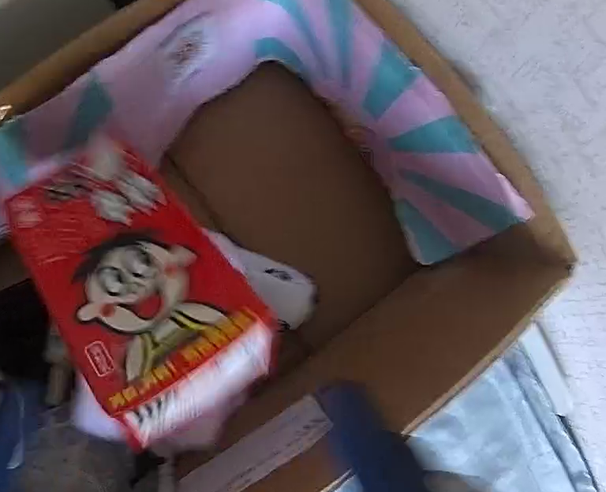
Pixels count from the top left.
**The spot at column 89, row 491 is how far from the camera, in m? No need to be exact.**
0.18 metres

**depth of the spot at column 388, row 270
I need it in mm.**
223 millimetres

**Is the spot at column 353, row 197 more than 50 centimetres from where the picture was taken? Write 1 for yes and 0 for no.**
0

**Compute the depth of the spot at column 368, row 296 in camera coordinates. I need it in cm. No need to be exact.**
22 centimetres

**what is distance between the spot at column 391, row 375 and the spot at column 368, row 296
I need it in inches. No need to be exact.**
3 inches

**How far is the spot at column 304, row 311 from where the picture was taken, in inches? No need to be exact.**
8 inches

